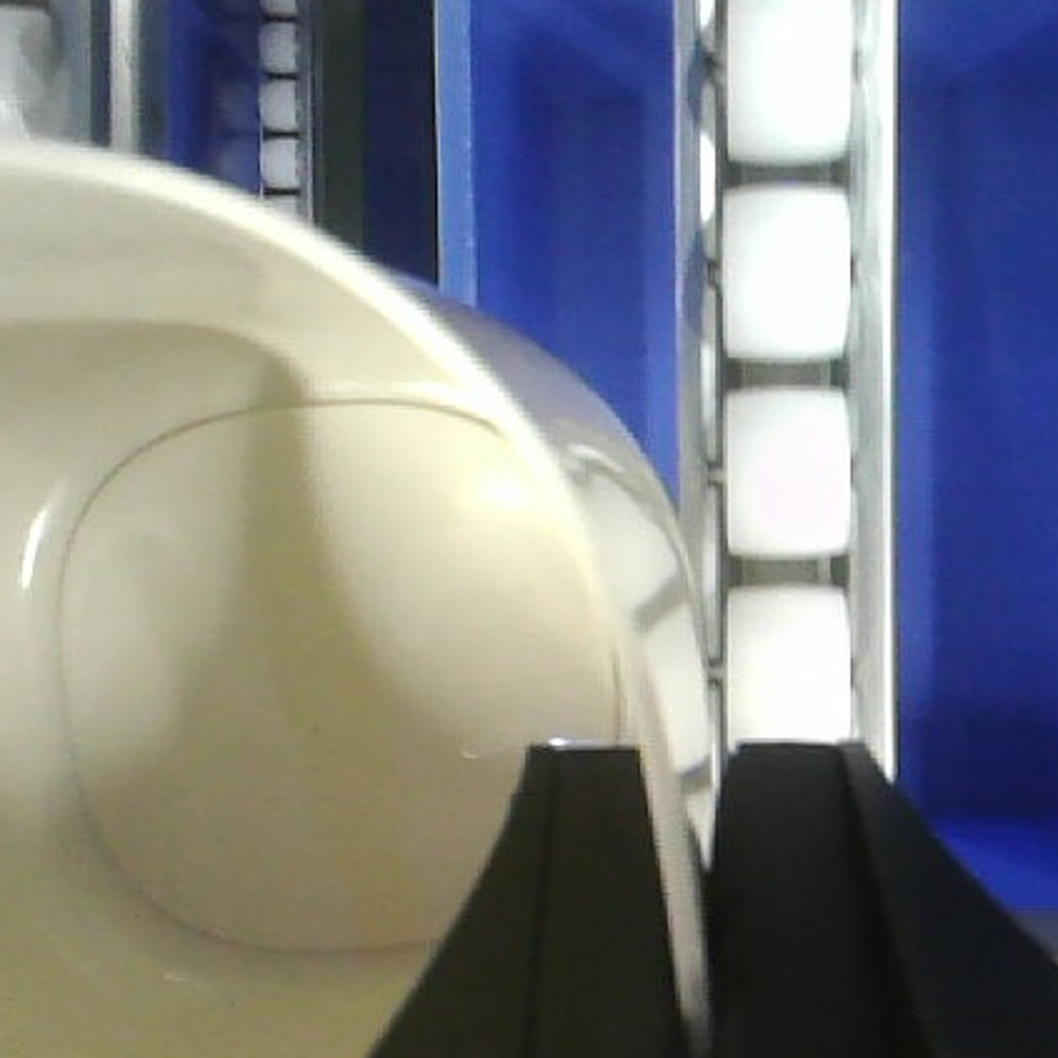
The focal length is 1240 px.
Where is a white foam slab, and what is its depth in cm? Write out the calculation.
Position in the image: (786, 231)
Opposite edges: (785, 186), (785, 358)
Apparent size = 358 - 186 = 172 px
True size: about 3.1 cm
Depth = focal length * true size / apparent size = 1240 * 3.1 / 172 = 22.3 cm
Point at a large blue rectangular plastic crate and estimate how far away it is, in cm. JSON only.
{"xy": [1054, 506], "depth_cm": 70.8}
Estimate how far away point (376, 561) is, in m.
0.18
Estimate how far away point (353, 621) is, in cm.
18.3
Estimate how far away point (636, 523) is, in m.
0.13
